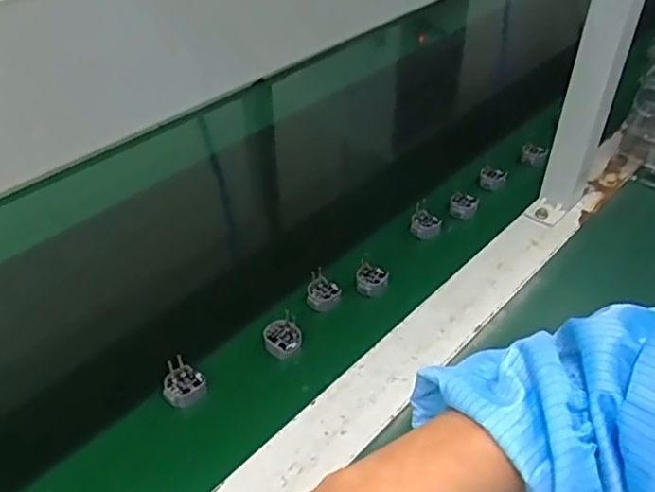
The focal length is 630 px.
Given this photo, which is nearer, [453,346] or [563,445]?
[563,445]

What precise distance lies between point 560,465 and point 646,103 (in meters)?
0.411

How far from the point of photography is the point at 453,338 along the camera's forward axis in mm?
481

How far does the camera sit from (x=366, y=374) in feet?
1.478

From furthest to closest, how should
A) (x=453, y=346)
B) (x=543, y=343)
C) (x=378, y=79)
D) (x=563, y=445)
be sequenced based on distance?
(x=378, y=79) → (x=453, y=346) → (x=543, y=343) → (x=563, y=445)

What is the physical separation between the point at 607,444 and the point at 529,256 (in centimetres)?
24.2

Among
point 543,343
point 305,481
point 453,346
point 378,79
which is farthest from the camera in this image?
point 378,79

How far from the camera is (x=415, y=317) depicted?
1.606 ft

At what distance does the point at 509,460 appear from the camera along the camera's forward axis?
302 mm

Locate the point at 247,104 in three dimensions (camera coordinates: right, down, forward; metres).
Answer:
(-0.108, -0.191, 0.852)

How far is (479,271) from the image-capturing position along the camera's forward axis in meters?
0.526

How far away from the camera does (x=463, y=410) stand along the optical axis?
0.323 m

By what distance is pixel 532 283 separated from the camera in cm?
52.1

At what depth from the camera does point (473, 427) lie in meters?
0.312

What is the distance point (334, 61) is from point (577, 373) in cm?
89.8

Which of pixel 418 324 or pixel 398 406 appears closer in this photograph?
pixel 398 406

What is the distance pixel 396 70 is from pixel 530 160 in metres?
0.492

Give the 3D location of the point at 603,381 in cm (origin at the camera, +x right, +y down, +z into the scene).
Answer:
(14.2, 7.0, 32.5)

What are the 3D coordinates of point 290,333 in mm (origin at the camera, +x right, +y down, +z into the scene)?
(-29, 67, 481)

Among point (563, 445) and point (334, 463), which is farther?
point (334, 463)

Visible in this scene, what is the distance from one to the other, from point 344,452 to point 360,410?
34 millimetres

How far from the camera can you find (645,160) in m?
0.616

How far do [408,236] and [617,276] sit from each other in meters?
0.193
